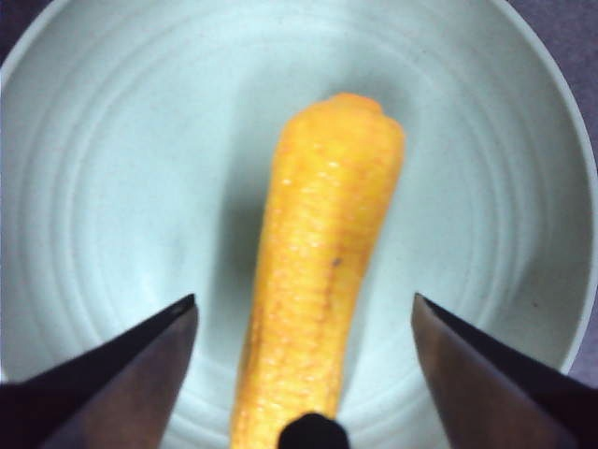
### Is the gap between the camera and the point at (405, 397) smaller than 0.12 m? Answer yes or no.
Yes.

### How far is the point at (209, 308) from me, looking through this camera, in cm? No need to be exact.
Around 16 cm.

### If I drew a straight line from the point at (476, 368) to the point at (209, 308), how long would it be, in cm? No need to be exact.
Around 10 cm.

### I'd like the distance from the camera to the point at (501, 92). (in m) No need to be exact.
Around 0.14 m.

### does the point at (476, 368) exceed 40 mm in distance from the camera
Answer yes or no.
Yes.

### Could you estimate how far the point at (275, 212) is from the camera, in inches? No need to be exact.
Around 5 in.

